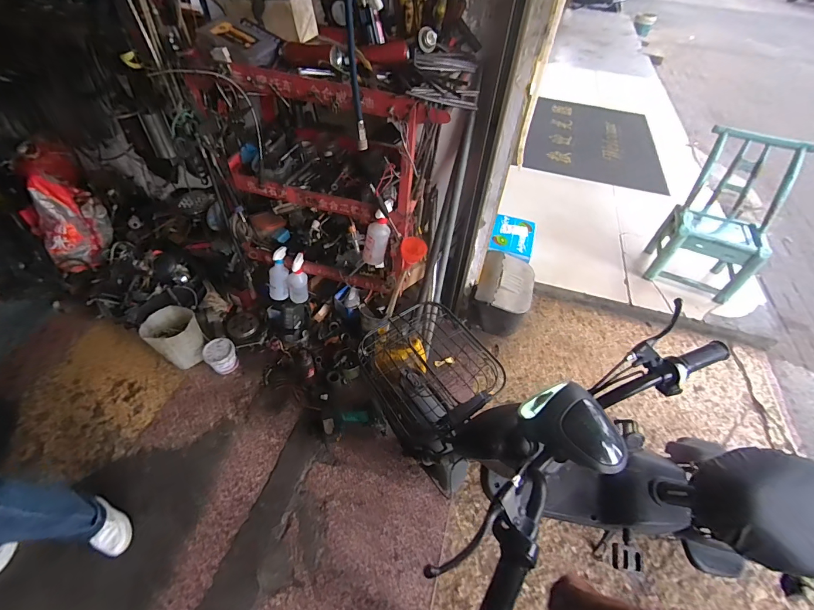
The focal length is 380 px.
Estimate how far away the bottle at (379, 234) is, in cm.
118.2
